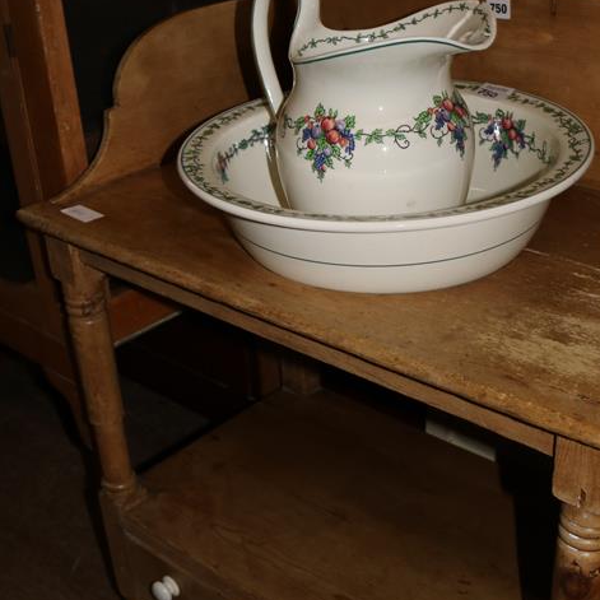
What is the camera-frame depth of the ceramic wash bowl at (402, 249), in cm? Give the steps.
Edge pixels: (180, 179), (593, 143)
True size across the line of sight ~ 35.5 cm
Apparent size = sqrt((593 - 180)**2 + (179 - 143)**2) = 415 px
Focal length ~ 1010 px
Distance = focal length * true size / apparent size = 1010 * 35.5 / 415 = 86.4 cm
